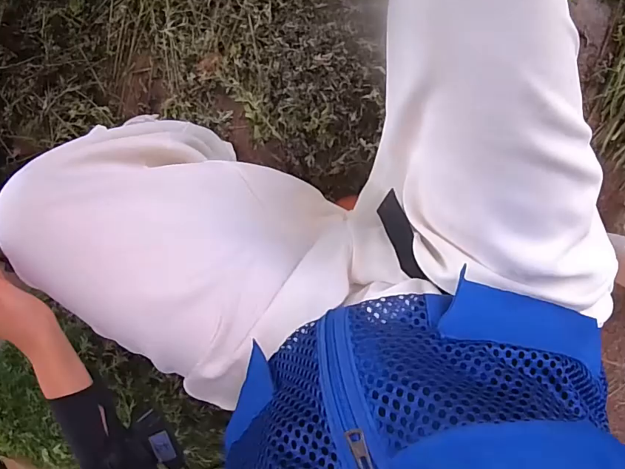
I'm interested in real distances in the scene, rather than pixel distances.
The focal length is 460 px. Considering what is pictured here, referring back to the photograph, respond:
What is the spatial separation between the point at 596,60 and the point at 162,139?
672 mm

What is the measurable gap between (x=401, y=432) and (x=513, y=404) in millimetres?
62

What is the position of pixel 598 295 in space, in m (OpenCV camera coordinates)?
(0.244, 0.053, 0.334)

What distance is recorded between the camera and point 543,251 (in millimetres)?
294

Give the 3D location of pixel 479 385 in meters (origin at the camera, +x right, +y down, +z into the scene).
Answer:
(0.091, 0.085, 0.231)

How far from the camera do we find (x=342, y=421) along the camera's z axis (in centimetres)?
23.0

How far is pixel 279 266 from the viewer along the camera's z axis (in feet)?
1.48

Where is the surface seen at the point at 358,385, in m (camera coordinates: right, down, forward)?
(0.023, 0.083, 0.241)

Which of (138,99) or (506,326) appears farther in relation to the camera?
(138,99)

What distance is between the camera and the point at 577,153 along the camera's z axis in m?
0.28

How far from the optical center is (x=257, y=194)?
520mm

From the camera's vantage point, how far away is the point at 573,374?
0.26 meters

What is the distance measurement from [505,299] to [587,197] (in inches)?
4.00

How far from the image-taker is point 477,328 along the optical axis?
0.28 meters

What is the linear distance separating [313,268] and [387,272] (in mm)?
76

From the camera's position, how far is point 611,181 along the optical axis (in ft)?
2.15

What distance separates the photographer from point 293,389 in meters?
0.28

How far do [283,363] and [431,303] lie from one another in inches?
4.43

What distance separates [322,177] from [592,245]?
475 mm
